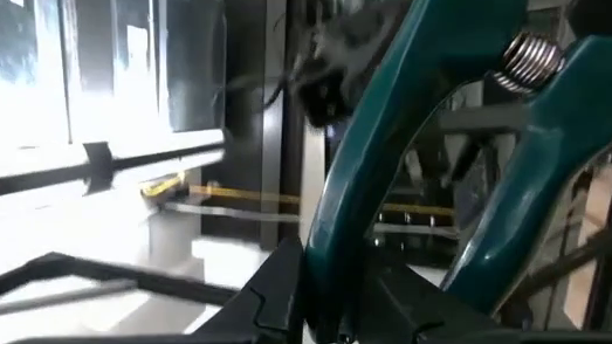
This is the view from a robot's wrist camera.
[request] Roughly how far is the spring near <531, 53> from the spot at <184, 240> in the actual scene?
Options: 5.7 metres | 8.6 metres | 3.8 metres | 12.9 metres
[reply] 3.8 metres
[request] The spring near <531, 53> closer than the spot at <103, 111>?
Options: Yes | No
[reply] Yes
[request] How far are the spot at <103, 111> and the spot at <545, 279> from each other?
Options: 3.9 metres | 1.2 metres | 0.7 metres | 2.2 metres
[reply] 2.2 metres
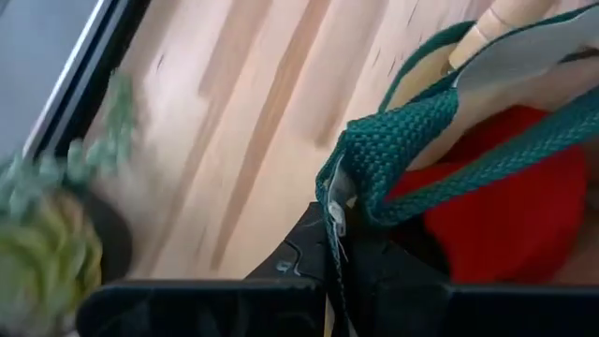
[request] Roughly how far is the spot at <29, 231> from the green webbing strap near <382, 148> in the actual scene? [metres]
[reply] 0.2 metres
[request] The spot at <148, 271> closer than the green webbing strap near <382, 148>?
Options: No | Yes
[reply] No
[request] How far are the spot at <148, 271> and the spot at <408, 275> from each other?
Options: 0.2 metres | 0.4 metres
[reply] 0.2 metres
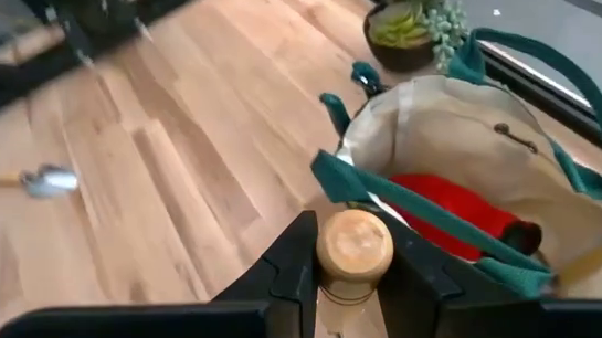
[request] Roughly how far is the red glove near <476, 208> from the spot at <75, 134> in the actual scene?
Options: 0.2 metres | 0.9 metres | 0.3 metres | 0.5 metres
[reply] 0.5 metres
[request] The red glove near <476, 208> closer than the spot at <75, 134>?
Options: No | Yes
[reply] Yes
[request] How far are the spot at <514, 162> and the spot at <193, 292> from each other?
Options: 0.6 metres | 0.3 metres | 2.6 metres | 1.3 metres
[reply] 0.3 metres
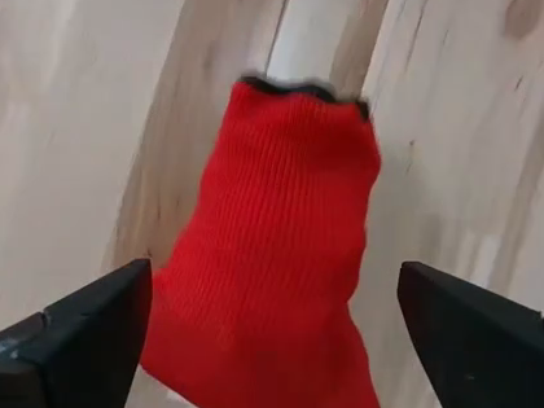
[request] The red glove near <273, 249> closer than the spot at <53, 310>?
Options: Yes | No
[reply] No
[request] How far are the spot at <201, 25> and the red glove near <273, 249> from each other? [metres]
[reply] 0.1 metres
